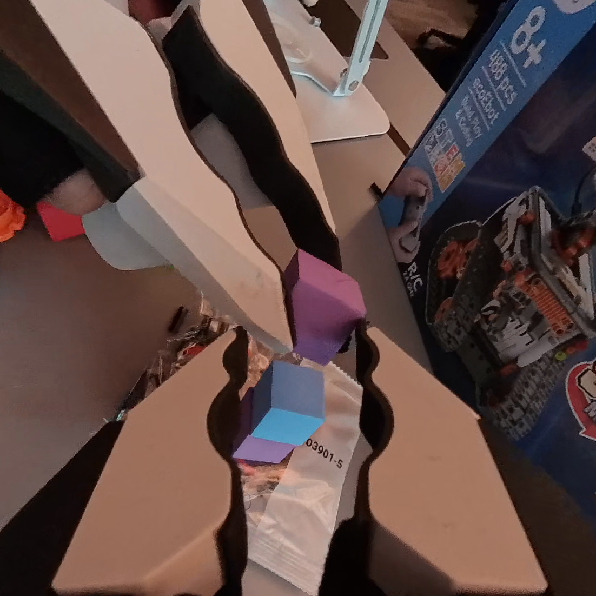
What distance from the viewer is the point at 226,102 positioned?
147 millimetres

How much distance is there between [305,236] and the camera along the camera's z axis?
0.519 feet

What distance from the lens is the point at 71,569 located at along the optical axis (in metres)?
0.058

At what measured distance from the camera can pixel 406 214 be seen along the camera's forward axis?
354mm

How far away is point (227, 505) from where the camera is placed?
0.225 ft

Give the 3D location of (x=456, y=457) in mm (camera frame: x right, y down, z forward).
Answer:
(30, 31, 79)

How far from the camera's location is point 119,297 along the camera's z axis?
23.4 cm

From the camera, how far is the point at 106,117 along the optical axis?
0.343ft

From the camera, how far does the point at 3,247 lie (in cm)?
22.2

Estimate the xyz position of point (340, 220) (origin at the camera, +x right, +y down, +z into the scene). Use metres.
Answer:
(0.034, -0.057, 0.360)

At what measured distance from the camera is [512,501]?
0.228 feet
